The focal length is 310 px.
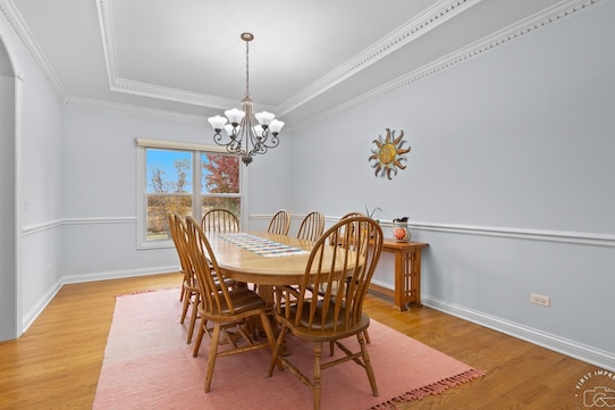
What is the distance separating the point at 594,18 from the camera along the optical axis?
225 cm

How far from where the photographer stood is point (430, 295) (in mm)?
3297

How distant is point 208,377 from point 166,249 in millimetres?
3278

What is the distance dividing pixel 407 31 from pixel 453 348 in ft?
8.45

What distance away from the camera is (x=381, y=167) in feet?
12.6

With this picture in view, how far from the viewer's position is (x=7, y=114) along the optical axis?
7.40ft

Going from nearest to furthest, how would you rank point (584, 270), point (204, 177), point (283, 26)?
point (584, 270) → point (283, 26) → point (204, 177)

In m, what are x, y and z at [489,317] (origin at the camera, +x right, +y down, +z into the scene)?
(1.56, 0.97, 2.79)

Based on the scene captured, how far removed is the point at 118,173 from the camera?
166 inches

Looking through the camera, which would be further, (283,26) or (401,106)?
(401,106)

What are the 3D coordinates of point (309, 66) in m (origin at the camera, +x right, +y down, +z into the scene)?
(0.01, -1.54, 3.48)

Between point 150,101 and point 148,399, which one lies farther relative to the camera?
point 150,101

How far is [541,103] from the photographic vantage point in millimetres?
2495

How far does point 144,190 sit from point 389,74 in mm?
3642

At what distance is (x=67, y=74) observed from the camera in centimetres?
322

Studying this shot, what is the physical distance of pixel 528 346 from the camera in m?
2.44

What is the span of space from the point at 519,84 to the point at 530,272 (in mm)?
1486

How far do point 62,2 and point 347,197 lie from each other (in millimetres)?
3483

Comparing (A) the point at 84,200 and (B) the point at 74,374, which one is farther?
(A) the point at 84,200

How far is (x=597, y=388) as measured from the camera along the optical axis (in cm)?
194

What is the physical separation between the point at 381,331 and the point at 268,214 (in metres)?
3.24

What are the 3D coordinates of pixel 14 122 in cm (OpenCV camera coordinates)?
(-228, -64, 228)

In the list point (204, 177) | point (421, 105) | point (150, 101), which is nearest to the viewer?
point (421, 105)
